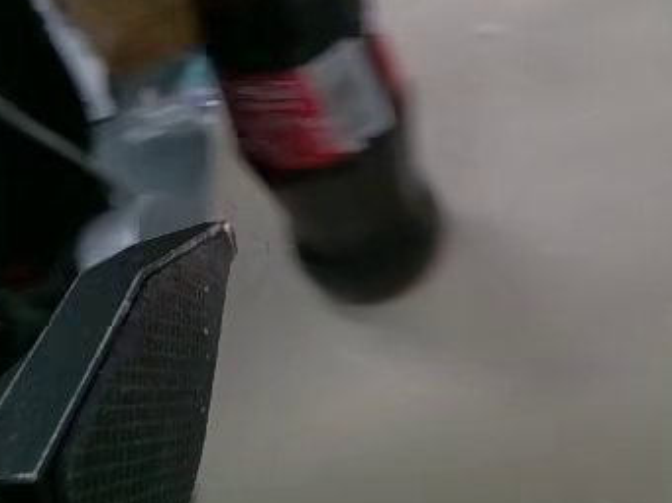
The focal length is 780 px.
[INFO] farther from viewpoint the spot at (197,360) vs the spot at (454,242): spot at (454,242)
[INFO] the spot at (101,425) observed depth (mm): 65
[INFO] the spot at (42,338) range from camera (mm): 70
[INFO] farther-by the spot at (305,67) vs the spot at (185,276) (mm): 119
[INFO] viewer distance to the spot at (313,195) (mm): 236
[INFO] the spot at (454,242) → the spot at (305,67) length (mm): 110
